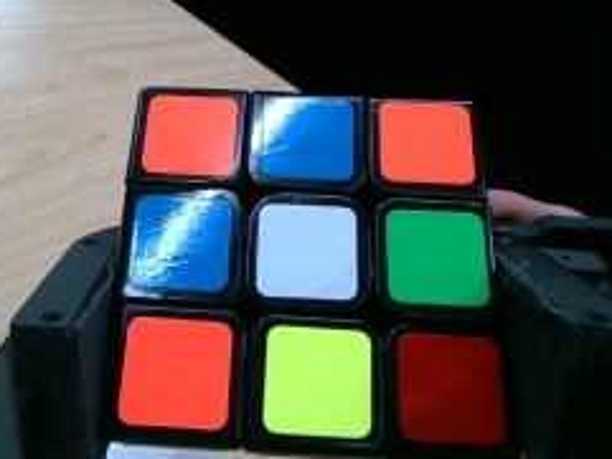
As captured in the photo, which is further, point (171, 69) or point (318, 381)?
point (171, 69)

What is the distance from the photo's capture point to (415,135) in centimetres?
9.6

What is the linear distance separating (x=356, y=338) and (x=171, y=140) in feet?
0.15

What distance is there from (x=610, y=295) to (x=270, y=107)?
13.3cm

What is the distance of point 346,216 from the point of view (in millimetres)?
90

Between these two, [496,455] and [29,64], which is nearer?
[496,455]

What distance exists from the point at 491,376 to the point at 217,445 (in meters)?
0.04

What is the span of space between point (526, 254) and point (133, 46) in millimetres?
446

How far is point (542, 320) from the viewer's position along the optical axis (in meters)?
0.08

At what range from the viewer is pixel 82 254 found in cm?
8.6

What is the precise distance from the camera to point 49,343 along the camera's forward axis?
2.61 inches

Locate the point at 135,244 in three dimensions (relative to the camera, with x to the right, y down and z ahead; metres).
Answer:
(-0.027, 0.002, 0.086)

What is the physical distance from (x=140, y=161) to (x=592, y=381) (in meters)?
0.07

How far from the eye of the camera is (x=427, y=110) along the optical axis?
0.323 feet

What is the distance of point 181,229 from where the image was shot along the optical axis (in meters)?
0.09

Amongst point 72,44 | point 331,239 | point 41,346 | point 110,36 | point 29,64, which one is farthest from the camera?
point 110,36

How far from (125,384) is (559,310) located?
6.0 cm

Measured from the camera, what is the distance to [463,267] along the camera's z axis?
0.09 m

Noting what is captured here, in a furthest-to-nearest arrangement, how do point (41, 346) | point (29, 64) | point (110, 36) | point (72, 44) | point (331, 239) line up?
1. point (110, 36)
2. point (72, 44)
3. point (29, 64)
4. point (331, 239)
5. point (41, 346)

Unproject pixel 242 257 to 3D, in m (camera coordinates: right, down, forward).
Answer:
(-0.010, 0.004, 0.087)

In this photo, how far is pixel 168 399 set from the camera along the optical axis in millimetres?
78

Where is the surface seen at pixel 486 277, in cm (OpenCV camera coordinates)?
(2.7, 0.7, 8.8)

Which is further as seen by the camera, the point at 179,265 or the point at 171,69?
the point at 171,69
